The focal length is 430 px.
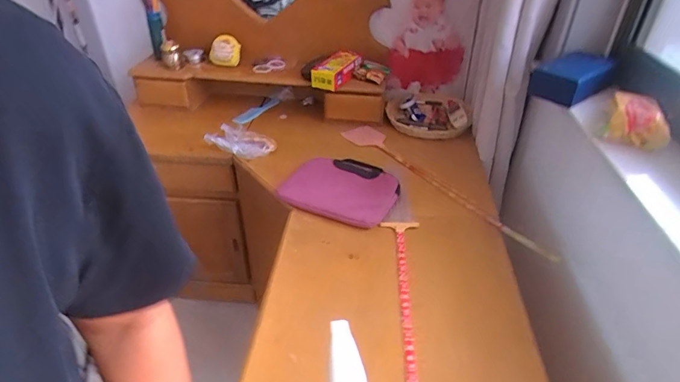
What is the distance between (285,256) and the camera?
895mm

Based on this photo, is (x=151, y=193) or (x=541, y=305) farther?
(x=541, y=305)

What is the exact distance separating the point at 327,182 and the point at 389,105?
1.646 ft

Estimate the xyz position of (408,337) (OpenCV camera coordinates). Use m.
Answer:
(0.118, 0.253, 0.742)

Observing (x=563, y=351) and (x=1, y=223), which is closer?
(x=1, y=223)

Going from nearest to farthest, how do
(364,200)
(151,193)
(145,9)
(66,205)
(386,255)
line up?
(66,205) < (151,193) < (386,255) < (364,200) < (145,9)

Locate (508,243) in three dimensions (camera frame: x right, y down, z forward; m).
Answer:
(0.380, 0.118, 0.968)

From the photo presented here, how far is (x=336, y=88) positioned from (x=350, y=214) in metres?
0.51

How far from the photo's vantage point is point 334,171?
3.720 ft

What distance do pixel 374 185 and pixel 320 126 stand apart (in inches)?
17.81

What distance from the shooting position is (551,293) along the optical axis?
0.95 meters

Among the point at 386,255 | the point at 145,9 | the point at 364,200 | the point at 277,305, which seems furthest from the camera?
the point at 145,9

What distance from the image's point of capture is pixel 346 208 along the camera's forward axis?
1012 millimetres

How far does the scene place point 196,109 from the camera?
149.9 centimetres

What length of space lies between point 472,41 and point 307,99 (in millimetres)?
589

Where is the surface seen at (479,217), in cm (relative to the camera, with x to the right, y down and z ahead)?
(33.6, 6.5, 103.2)

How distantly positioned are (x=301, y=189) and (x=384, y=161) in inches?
11.85

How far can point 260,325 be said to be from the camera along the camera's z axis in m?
0.78

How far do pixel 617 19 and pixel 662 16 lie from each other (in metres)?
0.09

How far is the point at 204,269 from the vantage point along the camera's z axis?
1576 millimetres

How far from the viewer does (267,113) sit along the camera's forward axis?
1.54m

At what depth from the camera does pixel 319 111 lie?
1.52 m
